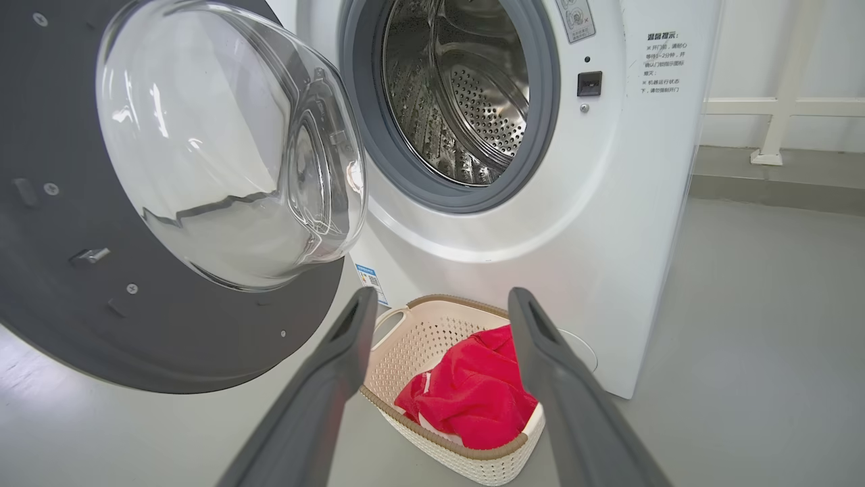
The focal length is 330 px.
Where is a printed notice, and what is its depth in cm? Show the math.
Pixel: (665, 59)
Edges: (662, 94), (666, 32)
Apparent size = sqrt((666 - 662)^2 + (94 - 32)^2) = 62 px
Actual size: about 4.7 cm
Depth = focal length * actual size / apparent size = 330 * 4.7 / 62 = 25.0 cm
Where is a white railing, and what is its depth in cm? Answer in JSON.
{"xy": [785, 105], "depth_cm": 83.9}
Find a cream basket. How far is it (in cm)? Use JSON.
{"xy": [442, 318], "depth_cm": 63.9}
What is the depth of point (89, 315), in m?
0.207
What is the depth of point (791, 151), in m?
0.925
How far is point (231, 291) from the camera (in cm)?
30.7
